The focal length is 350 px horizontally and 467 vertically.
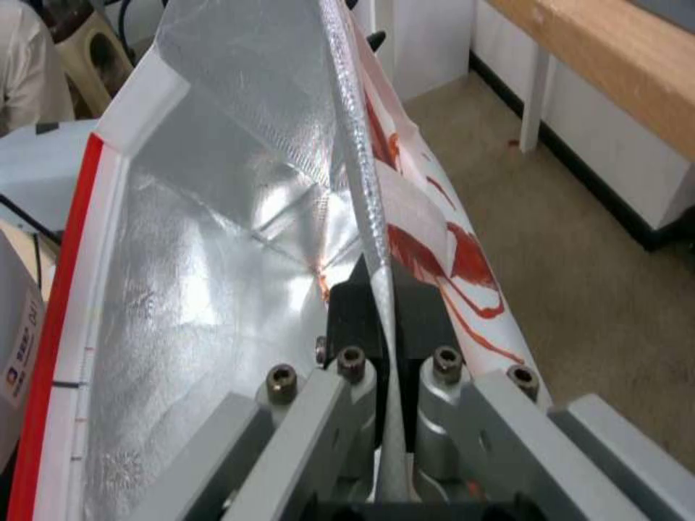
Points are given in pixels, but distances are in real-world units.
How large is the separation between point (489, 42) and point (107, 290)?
1.528m

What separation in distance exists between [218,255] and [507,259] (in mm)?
941

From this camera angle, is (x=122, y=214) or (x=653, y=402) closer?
(x=122, y=214)

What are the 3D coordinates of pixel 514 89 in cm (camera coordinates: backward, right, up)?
(-132.6, 64.0, 49.7)

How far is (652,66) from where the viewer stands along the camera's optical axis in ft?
0.657

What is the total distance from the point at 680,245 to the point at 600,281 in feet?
0.775

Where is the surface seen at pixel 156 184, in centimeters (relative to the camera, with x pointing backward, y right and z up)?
(-27.9, -15.2, 4.7)

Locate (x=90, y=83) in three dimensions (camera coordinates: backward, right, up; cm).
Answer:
(-143.5, -105.7, 55.6)

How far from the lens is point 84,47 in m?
1.369

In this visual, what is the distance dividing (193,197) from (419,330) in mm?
244

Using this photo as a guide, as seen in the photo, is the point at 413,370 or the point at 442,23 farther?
the point at 442,23

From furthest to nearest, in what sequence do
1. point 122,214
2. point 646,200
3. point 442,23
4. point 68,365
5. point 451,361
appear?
1. point 442,23
2. point 646,200
3. point 122,214
4. point 68,365
5. point 451,361

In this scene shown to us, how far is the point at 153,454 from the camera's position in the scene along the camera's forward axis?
216 millimetres

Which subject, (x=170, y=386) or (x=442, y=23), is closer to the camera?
(x=170, y=386)

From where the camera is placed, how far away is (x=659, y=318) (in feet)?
2.829

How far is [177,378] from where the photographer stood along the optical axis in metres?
0.245

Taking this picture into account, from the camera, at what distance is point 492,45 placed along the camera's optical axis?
137.8cm

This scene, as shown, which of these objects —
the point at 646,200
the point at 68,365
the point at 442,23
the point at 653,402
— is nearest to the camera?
the point at 68,365

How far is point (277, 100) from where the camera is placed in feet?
0.806

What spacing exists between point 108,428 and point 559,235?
1.143 m

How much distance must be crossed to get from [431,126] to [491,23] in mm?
366

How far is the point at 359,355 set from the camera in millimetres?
96

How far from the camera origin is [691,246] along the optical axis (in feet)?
3.077
